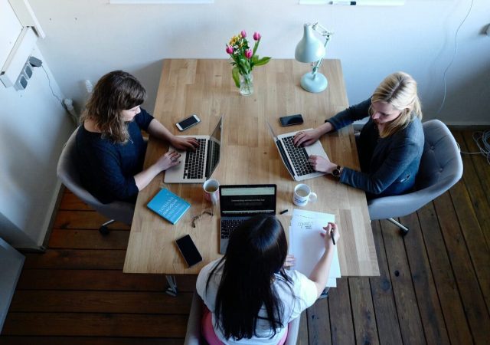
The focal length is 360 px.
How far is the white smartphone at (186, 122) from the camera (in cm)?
194.9
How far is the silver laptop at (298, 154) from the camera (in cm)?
181.2
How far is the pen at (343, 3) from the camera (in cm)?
208.0
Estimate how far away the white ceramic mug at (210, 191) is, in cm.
165.4
